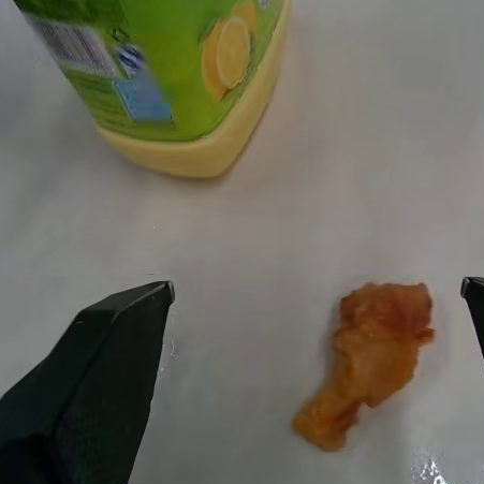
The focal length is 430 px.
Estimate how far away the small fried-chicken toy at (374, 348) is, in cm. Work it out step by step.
Real size ≈ 6.7 cm
Edges: (334, 451), (400, 285)
Size in pixels = √((400 − 334)² + (451 − 285)²) = 179 px
Depth = focal length × real size / size in pixels = 430 × 6.7 / 179 = 16.1 cm
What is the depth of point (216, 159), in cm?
19.1
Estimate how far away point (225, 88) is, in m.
0.18
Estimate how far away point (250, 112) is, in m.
0.20
